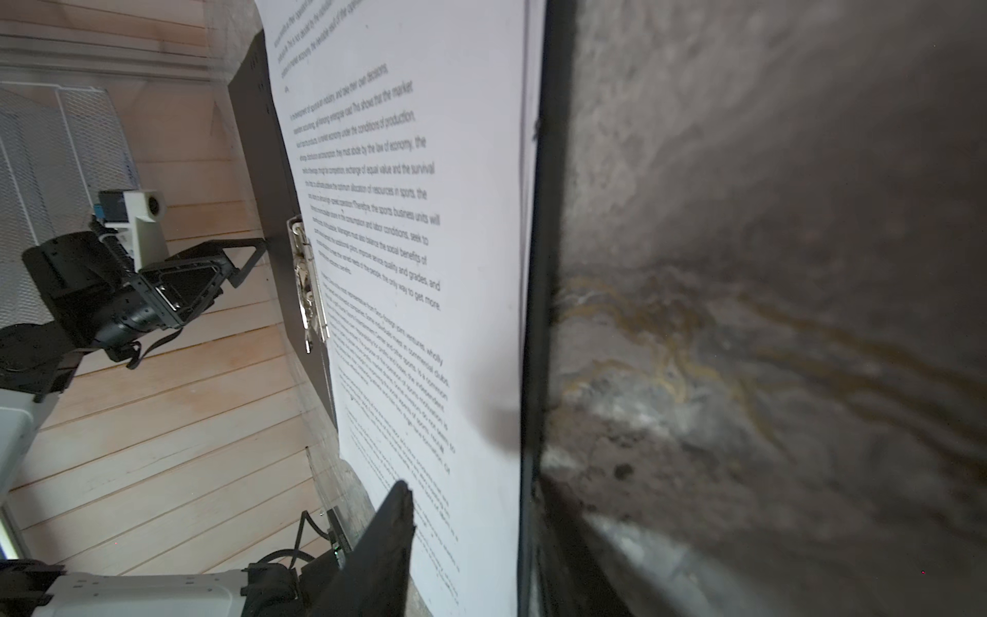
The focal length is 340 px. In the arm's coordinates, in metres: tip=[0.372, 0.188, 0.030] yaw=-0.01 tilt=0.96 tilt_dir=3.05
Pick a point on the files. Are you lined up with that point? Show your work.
Files: pixel (427, 214)
Going straight down, the gripper lands at: (507, 470)
Gap right in the image ≈ -0.033 m
Gap up in the image ≈ 0.067 m
Image right, in the arm's axes = (cos(yaw), sin(yaw)) = (cos(-0.01), sin(-0.01)) = (1.000, -0.010)
Image up, in the arm's axes = (-sin(yaw), cos(yaw)) = (0.010, 1.000)
Move = gap right · image right + gap up · image up = -0.033 · (1.000, -0.010) + 0.067 · (0.010, 1.000) = (-0.032, 0.067) m
New position = tip + move = (0.372, 0.188) + (-0.032, 0.067) = (0.340, 0.255) m
Distance to move = √((-0.032)² + 0.067²) = 0.074 m
Lined up (within 0.02 m)? 0.074 ≥ 0.02, so no
